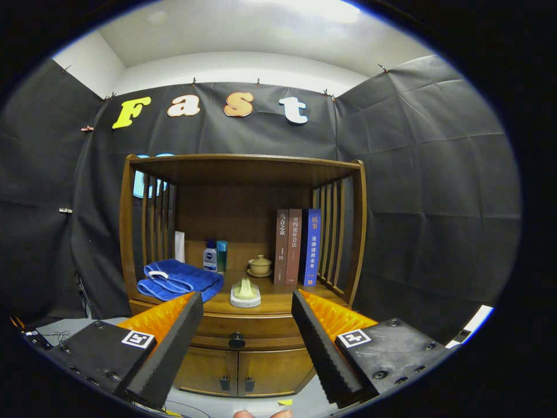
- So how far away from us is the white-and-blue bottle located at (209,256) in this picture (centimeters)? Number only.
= 63.5
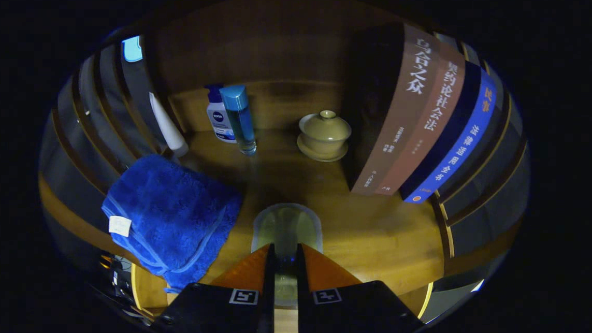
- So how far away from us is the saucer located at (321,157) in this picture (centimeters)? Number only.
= 27.8
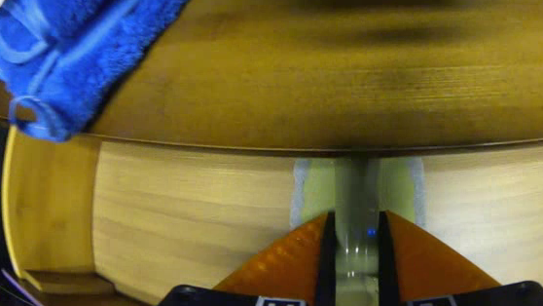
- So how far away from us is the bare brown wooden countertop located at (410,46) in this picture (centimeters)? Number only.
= 10.4
